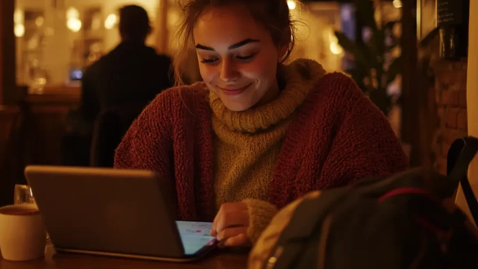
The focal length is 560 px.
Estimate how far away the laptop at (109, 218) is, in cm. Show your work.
Edges: (39, 210), (212, 223)
Actual size ≈ 25.4 cm
Apparent size = √((212 − 39)² + (223 − 210)²) = 173 px
Distance from the camera = focal length × actual size ÷ apparent size = 560 × 25.4 ÷ 173 = 82.2 cm
